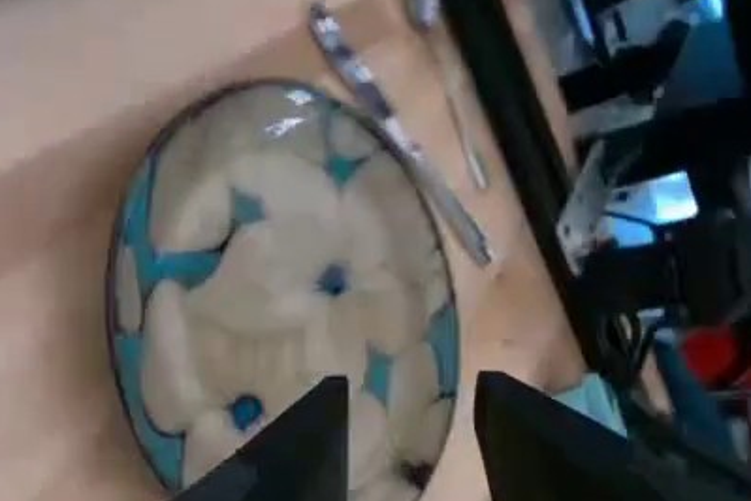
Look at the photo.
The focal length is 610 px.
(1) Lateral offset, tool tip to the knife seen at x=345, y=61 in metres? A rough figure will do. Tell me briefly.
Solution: Around 0.02 metres left.
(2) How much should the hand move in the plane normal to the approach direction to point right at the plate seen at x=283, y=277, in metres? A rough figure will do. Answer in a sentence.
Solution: The sideways and vertical offset from the gripper's axis to the plate seen at x=283, y=277 is 0.05 metres left and 0.03 metres down.
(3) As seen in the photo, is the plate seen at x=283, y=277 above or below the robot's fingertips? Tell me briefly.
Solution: In the photo, the plate seen at x=283, y=277 is above the robot's fingertips.
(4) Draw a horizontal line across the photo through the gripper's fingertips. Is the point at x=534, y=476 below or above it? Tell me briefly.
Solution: The point at x=534, y=476 appears below the gripper's fingertips in the photo.
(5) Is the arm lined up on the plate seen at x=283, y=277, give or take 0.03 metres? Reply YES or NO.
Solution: NO
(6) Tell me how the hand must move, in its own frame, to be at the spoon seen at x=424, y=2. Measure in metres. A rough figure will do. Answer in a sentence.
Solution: The spoon seen at x=424, y=2 is 0.03 metres right, 0.10 metres up and 0.33 metres forward.
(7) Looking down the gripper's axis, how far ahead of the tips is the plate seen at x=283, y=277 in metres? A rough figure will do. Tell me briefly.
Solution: About 0.16 metres, forward only.
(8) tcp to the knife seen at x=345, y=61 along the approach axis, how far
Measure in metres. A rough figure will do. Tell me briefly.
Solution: Around 0.24 metres to go.
